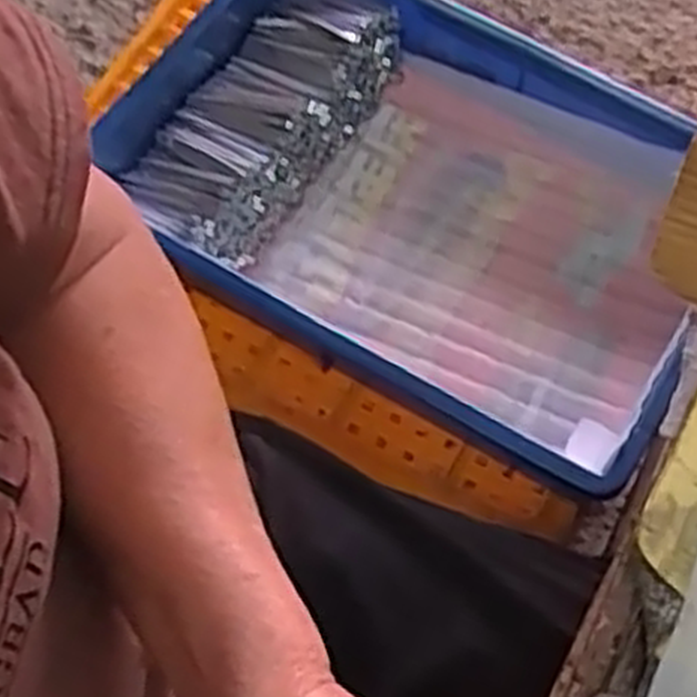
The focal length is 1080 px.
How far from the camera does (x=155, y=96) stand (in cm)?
78.1

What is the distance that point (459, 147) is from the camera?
2.679ft

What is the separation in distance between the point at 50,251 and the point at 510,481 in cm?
43.1

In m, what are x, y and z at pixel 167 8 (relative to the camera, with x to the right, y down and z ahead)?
(-0.138, -0.262, 0.883)

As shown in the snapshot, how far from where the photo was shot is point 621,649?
40.7cm

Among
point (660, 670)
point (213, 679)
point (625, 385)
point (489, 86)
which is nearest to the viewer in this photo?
point (213, 679)

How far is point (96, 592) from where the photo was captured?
0.367m

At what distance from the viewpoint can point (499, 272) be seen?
77.2 centimetres

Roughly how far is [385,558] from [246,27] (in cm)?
47.2

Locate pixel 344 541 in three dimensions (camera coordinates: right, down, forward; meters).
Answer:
(-0.002, 0.089, 0.493)

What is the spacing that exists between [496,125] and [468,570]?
1.434 ft

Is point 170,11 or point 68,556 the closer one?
point 68,556

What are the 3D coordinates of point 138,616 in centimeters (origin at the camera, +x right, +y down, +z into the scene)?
(-6.5, 8.4, 34.2)

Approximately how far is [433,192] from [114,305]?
0.464 m

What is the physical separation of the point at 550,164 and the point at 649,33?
468 millimetres

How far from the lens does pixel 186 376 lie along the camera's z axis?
14.34 inches

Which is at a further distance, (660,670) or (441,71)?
(441,71)

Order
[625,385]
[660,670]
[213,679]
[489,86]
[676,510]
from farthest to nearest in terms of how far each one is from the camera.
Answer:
[489,86] → [625,385] → [676,510] → [660,670] → [213,679]

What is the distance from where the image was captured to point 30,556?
31.5cm

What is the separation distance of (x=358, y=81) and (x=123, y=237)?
1.531ft

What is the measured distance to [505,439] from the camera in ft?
2.151

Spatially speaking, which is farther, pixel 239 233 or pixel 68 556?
pixel 239 233

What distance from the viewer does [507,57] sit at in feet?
2.581
